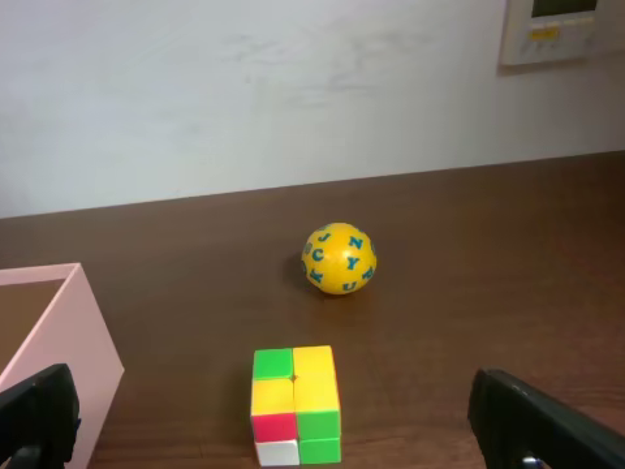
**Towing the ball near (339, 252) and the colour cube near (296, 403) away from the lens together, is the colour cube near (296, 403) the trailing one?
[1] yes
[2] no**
[1]

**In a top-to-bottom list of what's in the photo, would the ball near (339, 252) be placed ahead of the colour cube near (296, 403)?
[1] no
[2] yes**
[2]

